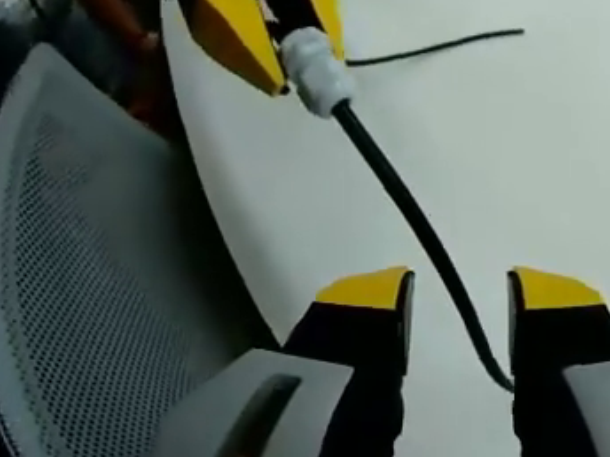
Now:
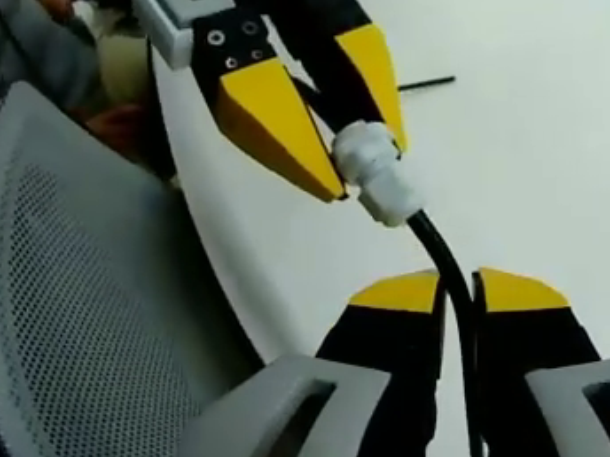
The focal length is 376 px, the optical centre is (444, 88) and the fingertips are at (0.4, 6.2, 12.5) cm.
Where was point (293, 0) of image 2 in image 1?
out of view
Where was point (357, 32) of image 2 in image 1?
out of view
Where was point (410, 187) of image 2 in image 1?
[339, 74]
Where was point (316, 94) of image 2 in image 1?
[275, 23]
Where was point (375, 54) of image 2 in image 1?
out of view
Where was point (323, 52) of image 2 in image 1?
out of view
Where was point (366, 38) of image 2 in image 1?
out of view
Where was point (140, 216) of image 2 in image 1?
[149, 180]
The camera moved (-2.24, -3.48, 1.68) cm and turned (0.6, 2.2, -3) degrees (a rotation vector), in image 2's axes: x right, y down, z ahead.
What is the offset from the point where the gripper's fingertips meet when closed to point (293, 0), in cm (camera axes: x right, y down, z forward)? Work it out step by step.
Match in image 1: out of view, so can't triangulate
Depth: about 13.8 cm
Right of the camera: about -6.0 cm
Down from the camera: about -3.5 cm
Offset = (right, down, depth) - fingertips = (-6.0, -3.5, 13.8) - (0.4, 6.2, 12.5) = (-6.4, -9.7, 1.3) cm
Between the fingers? no
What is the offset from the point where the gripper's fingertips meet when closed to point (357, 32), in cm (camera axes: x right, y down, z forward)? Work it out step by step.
Match in image 1: out of view, so can't triangulate
Depth: about 13.5 cm
Right of the camera = (x - centre x) * depth / focal length = (357 - 444) * 13.5 / 376 = -3.1 cm
Down from the camera = (y - centre y) * depth / focal length = (32 - 88) * 13.5 / 376 = -2.0 cm
Offset = (right, down, depth) - fingertips = (-3.1, -2.0, 13.5) - (0.4, 6.2, 12.5) = (-3.5, -8.2, 1.0) cm
Between the fingers? no
